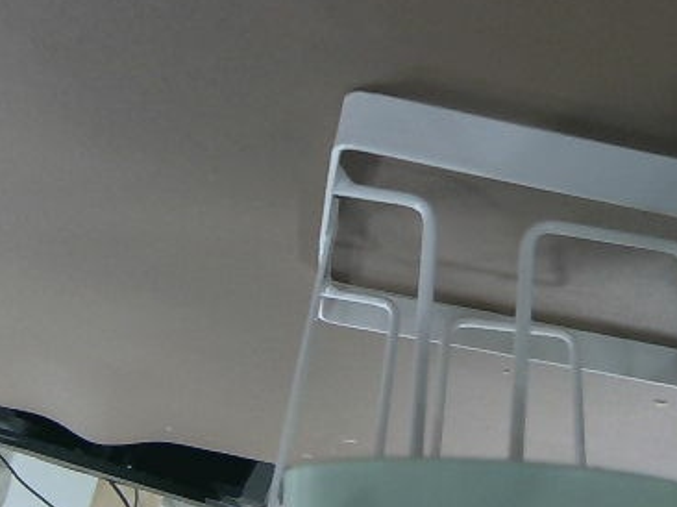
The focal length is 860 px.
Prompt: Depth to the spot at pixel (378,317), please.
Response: 0.308 m

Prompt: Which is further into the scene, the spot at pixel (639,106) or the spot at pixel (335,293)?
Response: the spot at pixel (335,293)

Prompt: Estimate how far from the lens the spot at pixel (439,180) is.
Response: 0.225 m

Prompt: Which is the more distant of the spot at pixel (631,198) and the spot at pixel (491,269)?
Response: the spot at pixel (491,269)

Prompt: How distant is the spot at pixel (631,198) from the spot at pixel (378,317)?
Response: 0.136 m

